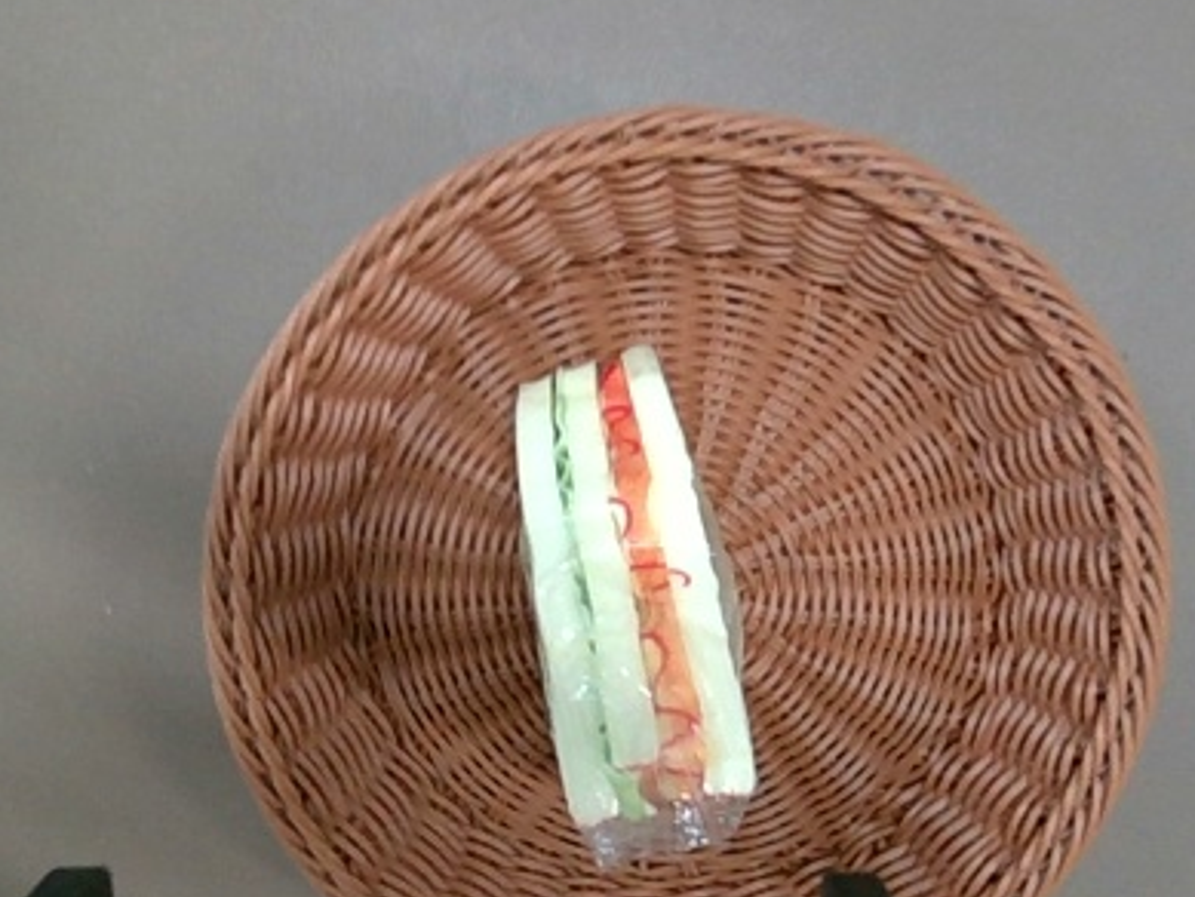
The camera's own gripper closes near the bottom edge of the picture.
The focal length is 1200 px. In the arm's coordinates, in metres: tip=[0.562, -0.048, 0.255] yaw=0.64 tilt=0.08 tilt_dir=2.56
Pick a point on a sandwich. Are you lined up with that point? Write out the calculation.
Sandwich: pixel (631, 603)
Spot straight below the gripper: (532, 648)
Error right in the picture ≈ 0.027 m
Error up in the picture ≈ 0.011 m
Picture right, in the arm's axes = (cos(yaw), sin(yaw)) = (cos(0.64), sin(0.64)) = (0.802, 0.597)
Picture up, in the arm's axes = (-sin(yaw), cos(yaw)) = (-0.597, 0.802)
Move = error right × picture right + error up × picture up = 0.027 × (0.802, 0.597) + 0.011 × (-0.597, 0.802) = (0.015, 0.025) m
Goal = tip + move = (0.562, -0.048) + (0.015, 0.025) = (0.577, -0.023) m
Distance to move = √(0.015² + 0.025²) = 0.029 m
Lined up (within 0.02 m)? 0.029 ≥ 0.02, so no
